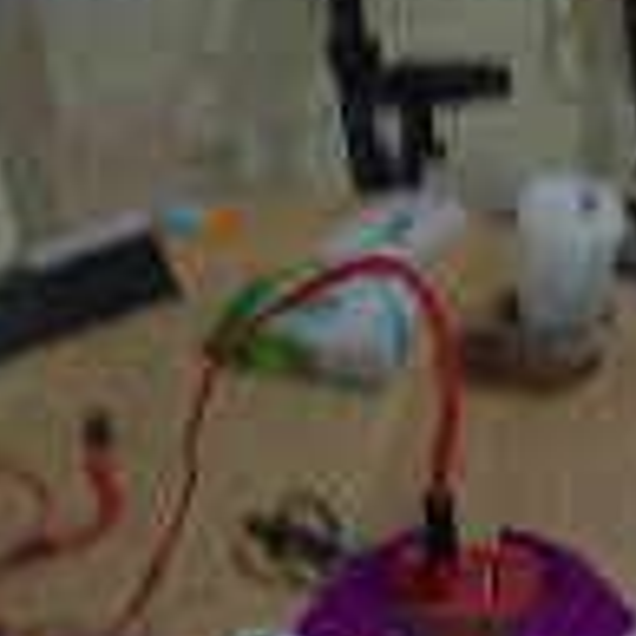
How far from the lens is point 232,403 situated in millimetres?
481

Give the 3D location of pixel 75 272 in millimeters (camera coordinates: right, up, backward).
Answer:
(-321, 57, -697)

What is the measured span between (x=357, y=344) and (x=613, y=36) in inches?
86.01

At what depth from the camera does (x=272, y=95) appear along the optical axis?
1.95 meters

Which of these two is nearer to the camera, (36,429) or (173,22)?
(36,429)

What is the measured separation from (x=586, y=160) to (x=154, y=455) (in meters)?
2.33

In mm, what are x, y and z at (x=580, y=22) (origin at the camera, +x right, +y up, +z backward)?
(974, 1192, -1885)

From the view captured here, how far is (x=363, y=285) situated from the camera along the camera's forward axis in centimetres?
53.2

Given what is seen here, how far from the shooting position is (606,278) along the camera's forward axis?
16.66 inches

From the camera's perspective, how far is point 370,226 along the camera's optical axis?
26.47 inches

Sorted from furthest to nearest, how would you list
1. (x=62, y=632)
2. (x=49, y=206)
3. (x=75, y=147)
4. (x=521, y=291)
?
(x=49, y=206) > (x=75, y=147) > (x=521, y=291) > (x=62, y=632)

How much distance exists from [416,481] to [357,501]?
44mm

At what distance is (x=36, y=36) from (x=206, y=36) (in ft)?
2.10

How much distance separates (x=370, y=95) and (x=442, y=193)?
1276mm

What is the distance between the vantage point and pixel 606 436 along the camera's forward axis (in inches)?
15.48

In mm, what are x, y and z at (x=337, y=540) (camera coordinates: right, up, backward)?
(7, -132, -325)

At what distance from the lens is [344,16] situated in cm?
148.8

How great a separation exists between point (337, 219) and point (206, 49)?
1.40 meters

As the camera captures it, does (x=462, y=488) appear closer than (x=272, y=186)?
Yes

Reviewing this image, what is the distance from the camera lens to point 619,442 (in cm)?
38.5

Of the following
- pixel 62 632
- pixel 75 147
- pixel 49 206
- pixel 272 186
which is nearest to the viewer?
pixel 62 632

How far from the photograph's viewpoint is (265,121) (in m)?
2.00

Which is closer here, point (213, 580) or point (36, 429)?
point (213, 580)
